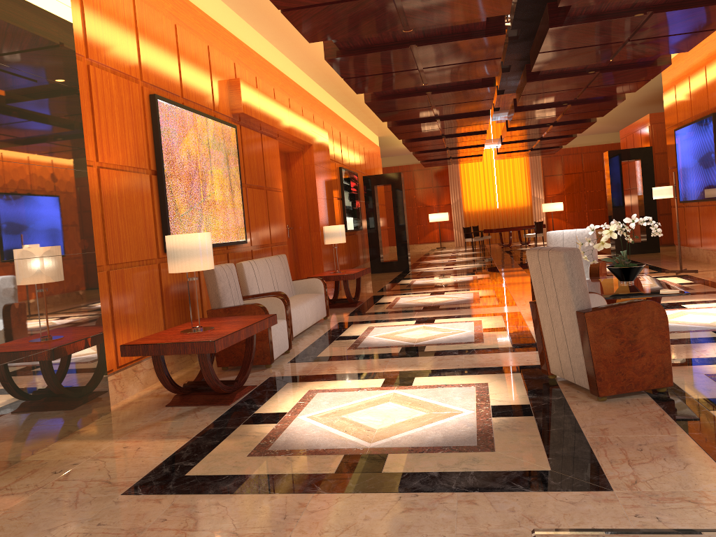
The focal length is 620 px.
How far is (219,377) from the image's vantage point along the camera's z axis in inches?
215

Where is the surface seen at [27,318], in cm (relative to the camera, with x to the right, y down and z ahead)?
(-204, 46, 382)

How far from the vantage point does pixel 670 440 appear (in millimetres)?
3116

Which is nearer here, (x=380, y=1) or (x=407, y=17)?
(x=380, y=1)

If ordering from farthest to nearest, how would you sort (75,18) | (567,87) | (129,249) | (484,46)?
(567,87) → (484,46) → (129,249) → (75,18)

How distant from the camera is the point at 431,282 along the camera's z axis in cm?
1231

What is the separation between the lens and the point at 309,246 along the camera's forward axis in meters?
11.0

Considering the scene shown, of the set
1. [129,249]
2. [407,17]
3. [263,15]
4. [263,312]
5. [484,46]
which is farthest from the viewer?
[263,15]

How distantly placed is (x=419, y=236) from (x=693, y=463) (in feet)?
79.8

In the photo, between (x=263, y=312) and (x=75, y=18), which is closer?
(x=75, y=18)

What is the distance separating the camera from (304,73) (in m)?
11.6

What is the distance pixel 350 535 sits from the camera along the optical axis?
244 cm

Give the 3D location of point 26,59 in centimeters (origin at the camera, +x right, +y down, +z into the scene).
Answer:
(-214, -119, 400)

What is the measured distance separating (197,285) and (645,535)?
5819 mm

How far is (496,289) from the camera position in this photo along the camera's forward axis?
10.1 metres

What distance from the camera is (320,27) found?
6352 millimetres

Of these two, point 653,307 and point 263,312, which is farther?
point 263,312

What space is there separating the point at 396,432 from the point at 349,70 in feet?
18.7

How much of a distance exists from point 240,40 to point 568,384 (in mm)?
6270

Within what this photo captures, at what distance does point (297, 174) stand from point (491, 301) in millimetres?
4258

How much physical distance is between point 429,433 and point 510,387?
3.39 feet

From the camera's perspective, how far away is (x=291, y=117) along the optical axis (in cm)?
977

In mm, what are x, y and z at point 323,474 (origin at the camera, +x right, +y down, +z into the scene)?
(-172, 1145, 3076)
